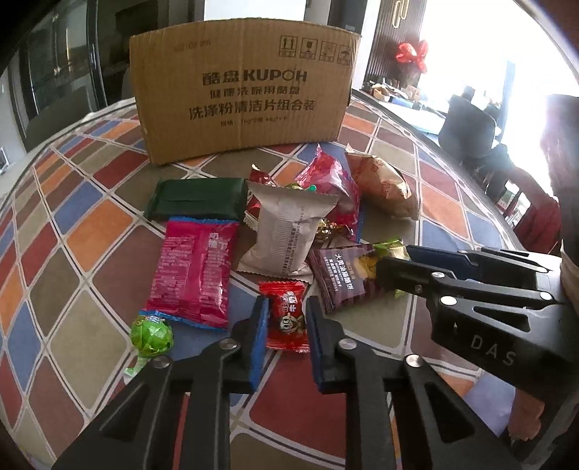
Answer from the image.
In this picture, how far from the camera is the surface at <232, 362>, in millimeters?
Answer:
About 70 millimeters
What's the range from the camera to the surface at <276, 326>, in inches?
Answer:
About 4.5 inches
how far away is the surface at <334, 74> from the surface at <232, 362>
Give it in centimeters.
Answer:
About 25.8 centimeters
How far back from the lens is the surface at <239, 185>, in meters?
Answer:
About 0.185 meters
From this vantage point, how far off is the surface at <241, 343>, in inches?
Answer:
About 3.1 inches
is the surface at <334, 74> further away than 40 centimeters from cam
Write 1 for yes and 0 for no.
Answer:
0
